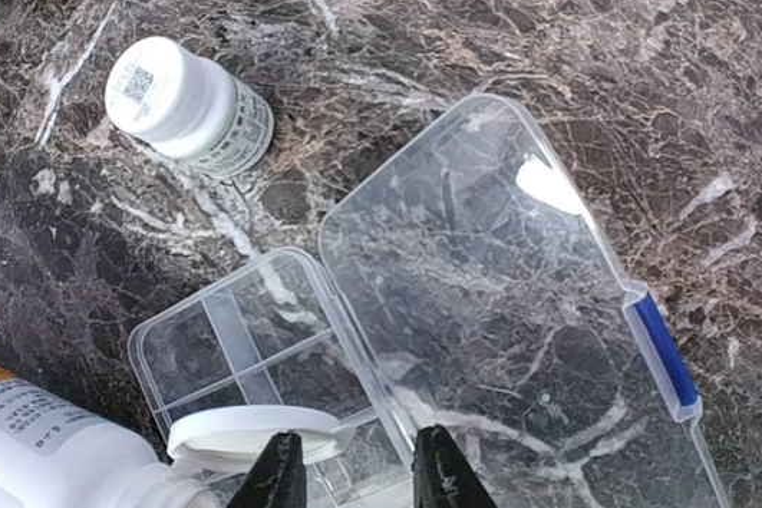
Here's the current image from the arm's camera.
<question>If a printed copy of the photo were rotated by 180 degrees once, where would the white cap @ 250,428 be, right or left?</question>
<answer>Right</answer>
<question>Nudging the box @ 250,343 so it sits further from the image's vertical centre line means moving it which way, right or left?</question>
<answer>Left</answer>
